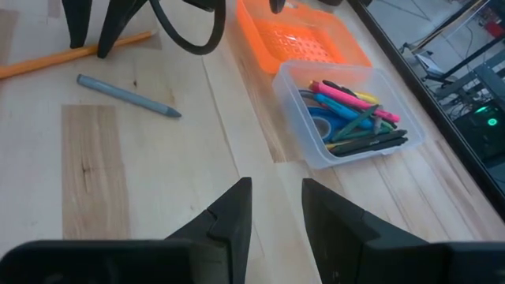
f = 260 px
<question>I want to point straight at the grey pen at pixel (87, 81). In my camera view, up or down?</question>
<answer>For the jaws to point directly at the grey pen at pixel (87, 81), the camera frame direction is up.</answer>
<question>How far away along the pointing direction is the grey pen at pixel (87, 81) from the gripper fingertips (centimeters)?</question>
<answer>Projected onto the approach axis, the distance from the fingertips to the grey pen at pixel (87, 81) comes to 12.1 cm.</answer>
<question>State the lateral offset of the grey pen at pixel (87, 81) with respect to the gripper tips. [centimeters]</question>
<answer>The horizontal offset in the image from the tool tip to the grey pen at pixel (87, 81) is 15.0 cm left.</answer>
